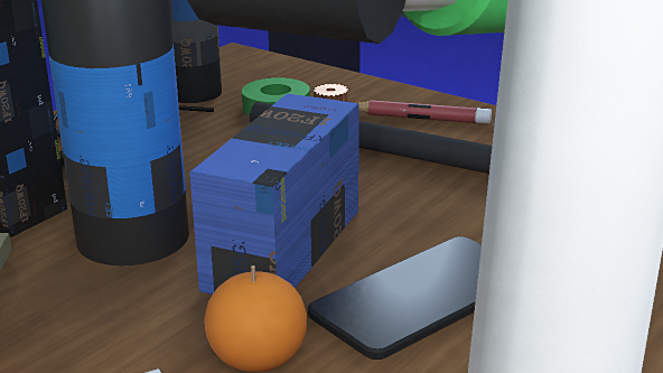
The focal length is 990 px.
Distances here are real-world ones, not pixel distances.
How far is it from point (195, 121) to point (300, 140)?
0.308 meters

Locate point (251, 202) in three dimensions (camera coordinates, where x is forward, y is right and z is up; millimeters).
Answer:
(652, -53, -10)

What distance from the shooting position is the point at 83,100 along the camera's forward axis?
681 millimetres

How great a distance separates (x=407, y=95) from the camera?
1046 millimetres

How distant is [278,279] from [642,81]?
38.7 centimetres

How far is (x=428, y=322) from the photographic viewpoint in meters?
0.653

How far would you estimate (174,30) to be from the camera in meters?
1.001

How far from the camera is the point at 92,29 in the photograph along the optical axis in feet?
2.153

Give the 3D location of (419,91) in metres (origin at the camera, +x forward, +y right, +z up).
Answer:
(1.057, 0.093, 0.101)

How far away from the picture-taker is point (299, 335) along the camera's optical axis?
1.981ft

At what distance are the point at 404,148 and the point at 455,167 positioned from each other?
0.048 m

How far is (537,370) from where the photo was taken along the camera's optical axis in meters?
0.278

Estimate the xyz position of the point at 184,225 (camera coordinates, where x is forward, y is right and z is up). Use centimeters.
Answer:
(76.0, -11.3, -3.0)

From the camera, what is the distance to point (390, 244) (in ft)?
2.502

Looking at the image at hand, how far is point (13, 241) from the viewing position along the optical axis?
0.771 metres
